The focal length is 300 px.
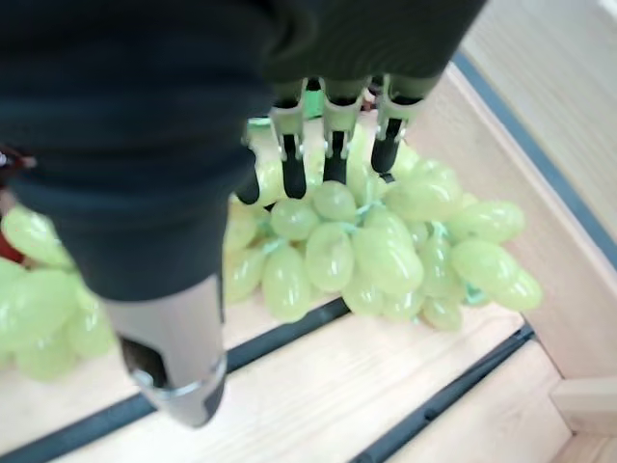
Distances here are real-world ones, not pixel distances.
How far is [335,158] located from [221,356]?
0.401 ft

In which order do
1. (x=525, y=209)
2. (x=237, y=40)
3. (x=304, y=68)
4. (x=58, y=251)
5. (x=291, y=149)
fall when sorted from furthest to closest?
(x=525, y=209) → (x=291, y=149) → (x=58, y=251) → (x=304, y=68) → (x=237, y=40)

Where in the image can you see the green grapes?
(386, 242)

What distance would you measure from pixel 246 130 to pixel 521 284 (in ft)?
0.484

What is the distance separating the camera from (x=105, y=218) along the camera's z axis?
45 millimetres

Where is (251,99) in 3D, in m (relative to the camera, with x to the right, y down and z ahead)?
(-0.007, -0.024, 0.050)

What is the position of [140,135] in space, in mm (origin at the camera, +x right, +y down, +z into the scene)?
(-21, -15, 42)

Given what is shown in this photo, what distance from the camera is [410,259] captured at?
5.48 inches

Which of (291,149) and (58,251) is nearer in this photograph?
(58,251)

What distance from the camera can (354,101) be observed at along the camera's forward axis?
13.4 centimetres

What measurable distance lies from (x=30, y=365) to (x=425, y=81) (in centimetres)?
17.8

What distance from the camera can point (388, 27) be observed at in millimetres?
62

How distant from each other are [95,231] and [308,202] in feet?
0.388

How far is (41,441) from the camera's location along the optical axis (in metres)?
0.126

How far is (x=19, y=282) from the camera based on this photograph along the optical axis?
109mm

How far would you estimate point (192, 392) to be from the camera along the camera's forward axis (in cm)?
7.1

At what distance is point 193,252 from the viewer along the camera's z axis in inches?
2.13

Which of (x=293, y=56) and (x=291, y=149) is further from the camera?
(x=291, y=149)
